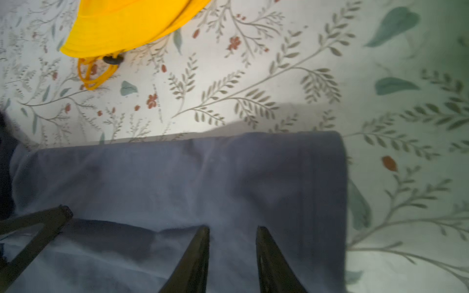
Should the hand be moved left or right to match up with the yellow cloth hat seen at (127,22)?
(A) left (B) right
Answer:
A
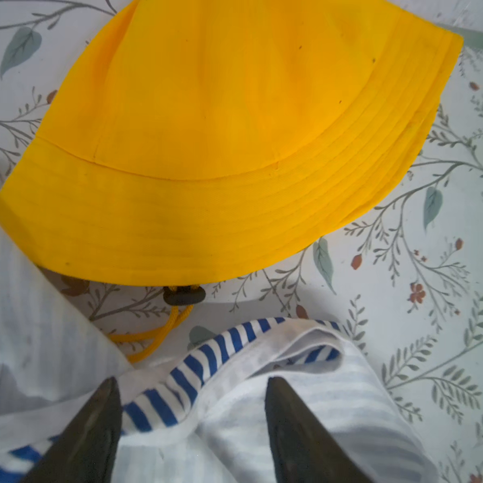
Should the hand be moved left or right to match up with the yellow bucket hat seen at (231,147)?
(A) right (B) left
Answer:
A
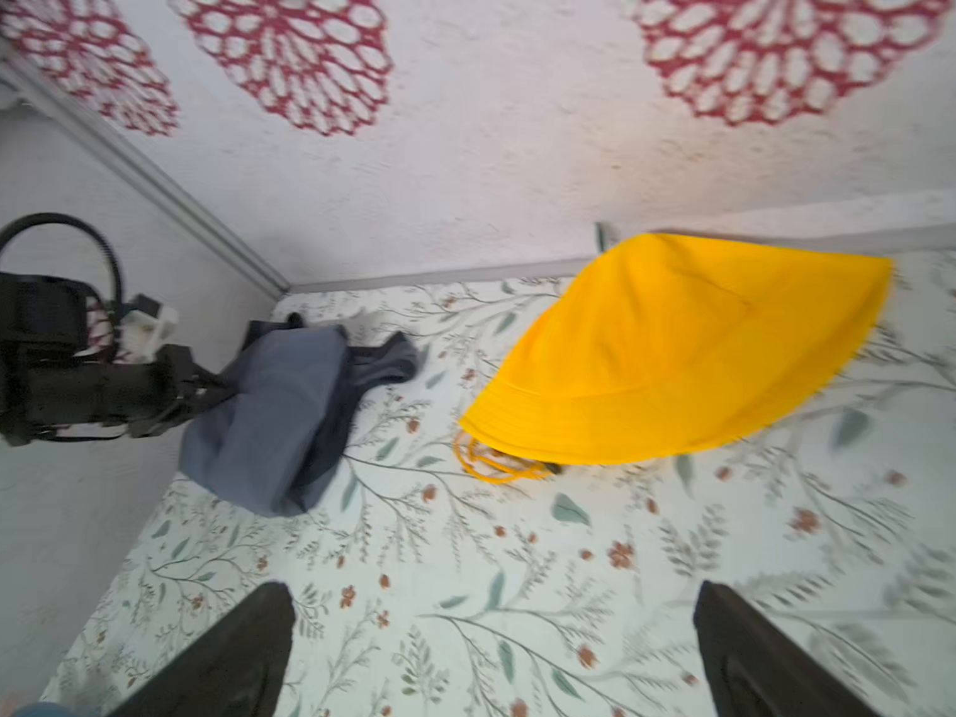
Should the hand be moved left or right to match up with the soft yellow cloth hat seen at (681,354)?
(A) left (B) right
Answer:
B
